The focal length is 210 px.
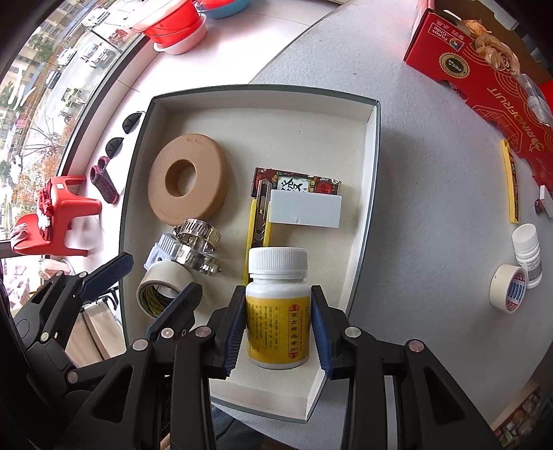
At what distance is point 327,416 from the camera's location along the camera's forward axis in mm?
178

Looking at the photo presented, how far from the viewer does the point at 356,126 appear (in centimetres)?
15.6

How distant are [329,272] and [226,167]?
0.118 m

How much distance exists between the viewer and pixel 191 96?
0.149 metres

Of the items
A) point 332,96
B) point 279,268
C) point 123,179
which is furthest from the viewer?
point 123,179

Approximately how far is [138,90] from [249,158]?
4.145 ft

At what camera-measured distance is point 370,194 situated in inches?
5.18

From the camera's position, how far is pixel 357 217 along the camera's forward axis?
0.526ft

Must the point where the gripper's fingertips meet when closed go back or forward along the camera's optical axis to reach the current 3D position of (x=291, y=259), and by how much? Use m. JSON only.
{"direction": "back", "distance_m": 0.031}

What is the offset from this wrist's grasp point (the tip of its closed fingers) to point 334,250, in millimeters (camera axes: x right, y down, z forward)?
(43, -26, 36)

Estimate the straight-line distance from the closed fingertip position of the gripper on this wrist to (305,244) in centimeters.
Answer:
5.3

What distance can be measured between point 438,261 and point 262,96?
210 mm

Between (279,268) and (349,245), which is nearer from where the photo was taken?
(279,268)

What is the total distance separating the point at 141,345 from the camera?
6.3cm

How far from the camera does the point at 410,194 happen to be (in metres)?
0.156

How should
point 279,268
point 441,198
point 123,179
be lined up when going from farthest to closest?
1. point 123,179
2. point 441,198
3. point 279,268

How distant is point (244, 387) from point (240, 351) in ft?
0.169

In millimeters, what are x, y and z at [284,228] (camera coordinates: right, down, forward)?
(4, -6, 169)

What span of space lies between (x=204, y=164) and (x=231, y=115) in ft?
0.184

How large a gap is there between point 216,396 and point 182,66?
1262mm

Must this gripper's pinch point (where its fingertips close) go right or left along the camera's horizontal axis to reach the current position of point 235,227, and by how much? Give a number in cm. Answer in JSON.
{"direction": "left", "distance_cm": 3.7}

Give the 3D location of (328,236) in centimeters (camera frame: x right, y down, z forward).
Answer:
(3.9, 0.0, 16.5)

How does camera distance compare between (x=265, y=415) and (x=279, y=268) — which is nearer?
(x=279, y=268)

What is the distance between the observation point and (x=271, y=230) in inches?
6.18

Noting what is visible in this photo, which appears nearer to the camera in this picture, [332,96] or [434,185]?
[332,96]

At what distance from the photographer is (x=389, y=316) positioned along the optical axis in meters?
0.164

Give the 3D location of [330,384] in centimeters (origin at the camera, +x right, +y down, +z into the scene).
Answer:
(5.3, 15.1, 17.6)
